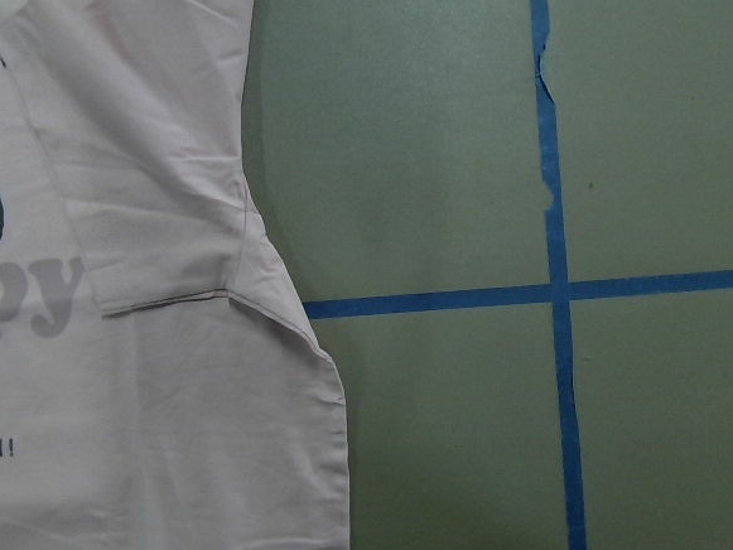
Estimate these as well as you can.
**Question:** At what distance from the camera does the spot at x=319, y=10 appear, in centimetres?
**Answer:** 32.6

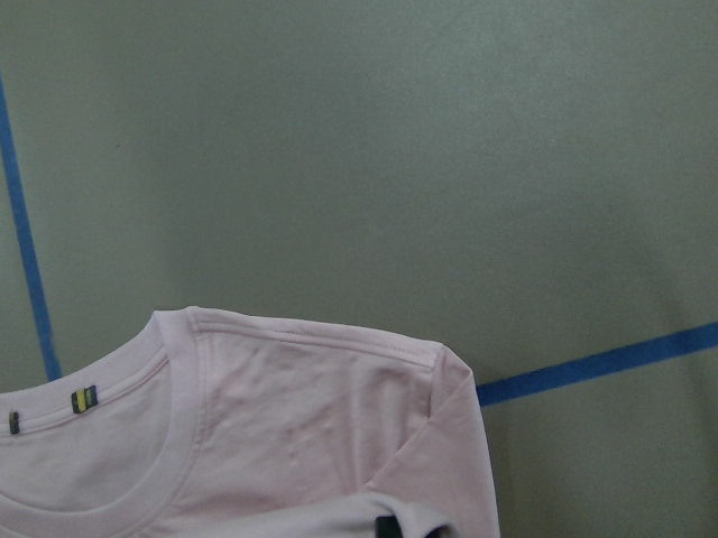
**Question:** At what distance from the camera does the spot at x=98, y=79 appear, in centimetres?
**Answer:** 30.8

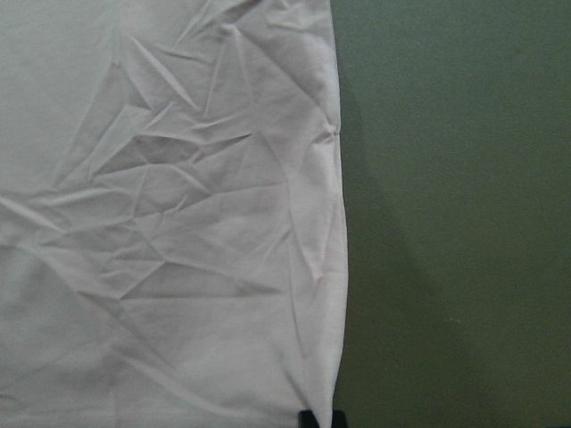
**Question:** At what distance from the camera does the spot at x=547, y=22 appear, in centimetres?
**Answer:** 18.7

